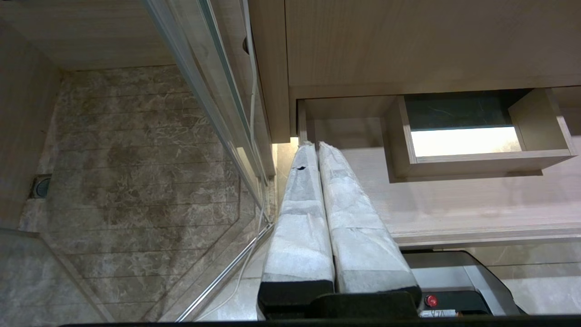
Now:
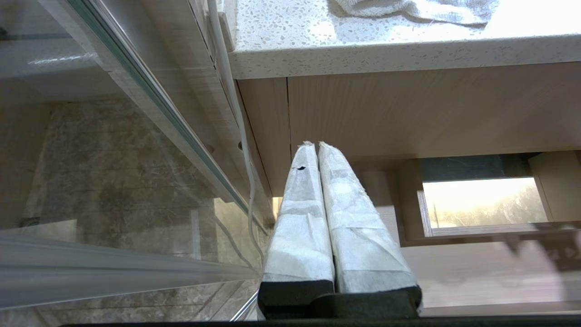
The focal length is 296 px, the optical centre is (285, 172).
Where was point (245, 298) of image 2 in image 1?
[246, 242]
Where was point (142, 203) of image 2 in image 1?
[148, 159]
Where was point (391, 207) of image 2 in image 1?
[381, 148]
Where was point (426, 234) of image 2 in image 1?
[412, 161]
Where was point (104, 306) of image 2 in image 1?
[114, 251]
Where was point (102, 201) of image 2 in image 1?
[111, 158]
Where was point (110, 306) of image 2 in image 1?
[120, 251]
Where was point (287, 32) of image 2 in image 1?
out of view
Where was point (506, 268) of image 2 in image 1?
[487, 201]
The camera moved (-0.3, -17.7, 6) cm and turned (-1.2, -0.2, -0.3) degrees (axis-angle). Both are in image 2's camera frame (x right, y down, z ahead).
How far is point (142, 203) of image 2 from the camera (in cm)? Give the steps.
Match in image 1: (148, 159)
Lens distortion: small
Without the rotation = (148, 159) rotated by (1.2, 0.2, 0.3) degrees = (149, 152)
Disparity in y = 152 - 203 = -51 px
Pixels from centre = 152 - 172 = -20 px
Depth = (focal length · move down - pixels from centre · move ahead) / disparity = (296 · (-17.7) - (-20) · 6) / (-51) = (-5239.2 - (-120)) / (-51) = -5119.2 / (-51) = 100.4 cm
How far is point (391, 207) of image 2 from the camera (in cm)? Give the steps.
Match in image 1: (381, 148)
Lens distortion: small
Without the rotation = (381, 148) rotated by (1.2, 0.2, 0.3) degrees = (382, 142)
Disparity in y = 142 - 207 = -65 px
Pixels from centre = 142 - 172 = -30 px
Depth = (focal length · move down - pixels from centre · move ahead) / disparity = (296 · (-17.7) - (-30) · 6) / (-65) = (-5239.2 - (-180)) / (-65) = -5059.2 / (-65) = 77.8 cm
